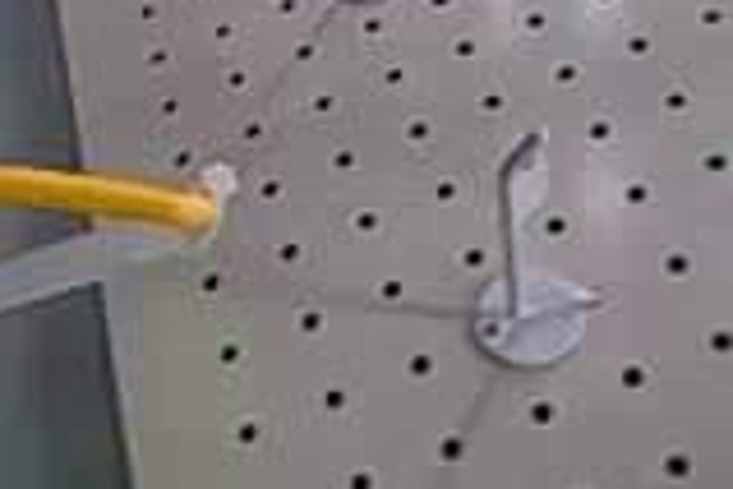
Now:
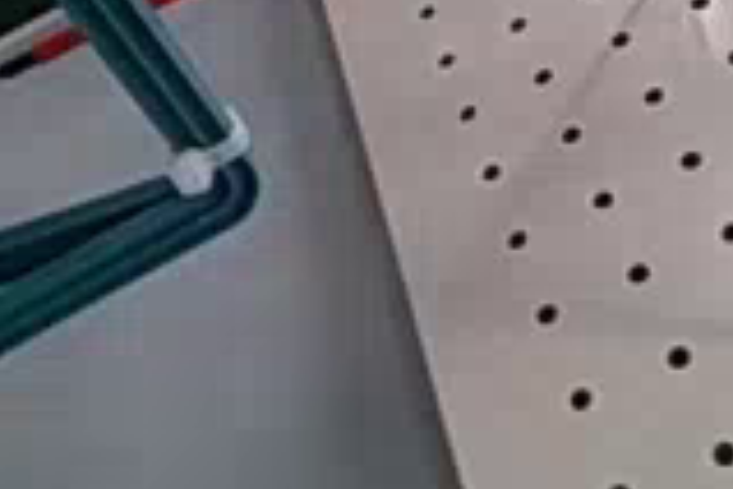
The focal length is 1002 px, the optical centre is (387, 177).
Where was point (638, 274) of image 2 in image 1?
[289, 253]
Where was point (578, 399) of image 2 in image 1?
[227, 353]
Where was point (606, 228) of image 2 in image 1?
[269, 213]
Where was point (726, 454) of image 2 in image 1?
[334, 399]
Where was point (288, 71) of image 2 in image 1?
[22, 53]
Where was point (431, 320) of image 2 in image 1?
[114, 285]
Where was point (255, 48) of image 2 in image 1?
out of view
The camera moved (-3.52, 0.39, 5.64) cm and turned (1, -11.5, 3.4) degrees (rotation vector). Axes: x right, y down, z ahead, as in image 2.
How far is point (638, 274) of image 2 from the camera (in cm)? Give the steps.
Same point in image 1: (289, 253)
Lens distortion: small
Without the rotation = (289, 253) rotated by (-1, 11.5, -3.4) degrees = (496, 270)
Shift in x = 496 - 638 = -142 px
Pixels from centre = 496 - 387 = 109 px
Depth = (focal length × move right - pixels from centre × move ahead) / shift = (1002 × (-3.52) - 109 × 5.64) / (-142) = (-3527.04 - 614.76) / (-142) = -4141.8 / (-142) = 29.2 cm
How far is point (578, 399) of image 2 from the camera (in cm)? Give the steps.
Same point in image 1: (227, 353)
Lens distortion: small
Without the rotation = (227, 353) rotated by (-1, 11.5, -3.4) degrees = (440, 372)
Shift in x = 440 - 578 = -138 px
Pixels from centre = 440 - 387 = 53 px
Depth = (focal length × move right - pixels from centre × move ahead) / shift = (1002 × (-3.52) - 53 × 5.64) / (-138) = (-3527.04 - 298.92) / (-138) = -3825.96 / (-138) = 27.7 cm
